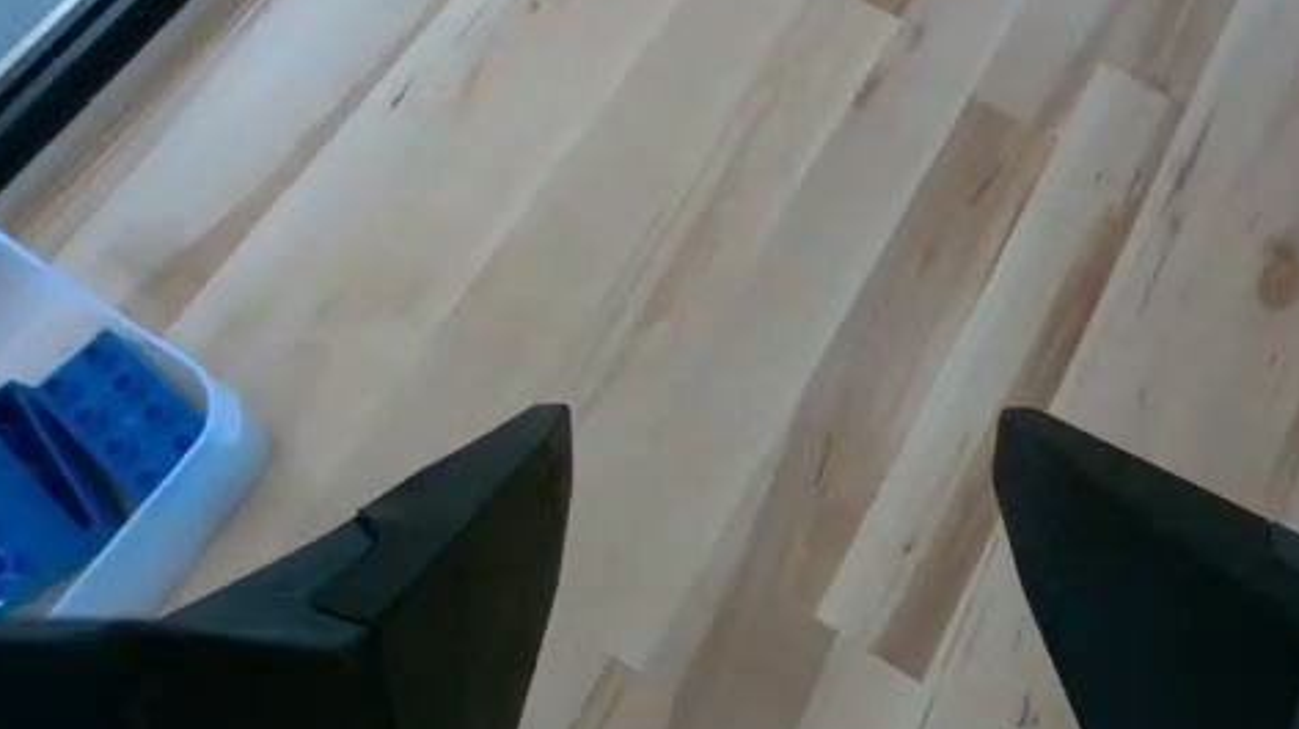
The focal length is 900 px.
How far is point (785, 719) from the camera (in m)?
0.308
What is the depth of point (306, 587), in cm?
6.2
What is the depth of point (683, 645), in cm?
31.4
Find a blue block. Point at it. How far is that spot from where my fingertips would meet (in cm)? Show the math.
Where the fingertips would meet: pixel (801, 452), depth ~ 11.0 cm
Blue block: pixel (136, 425), depth ~ 30.4 cm
Ahead = object depth - fingertip depth = 30.4 - 11.0 = 19.4 cm
Right of the fingertips ~ -21.1 cm
Down from the fingertips ~ 2.5 cm
Distance = sqrt(ahead**2 + right**2 + down**2) = sqrt(19.4**2 + (-21.1)**2 + 2.5**2) = 28.8 cm
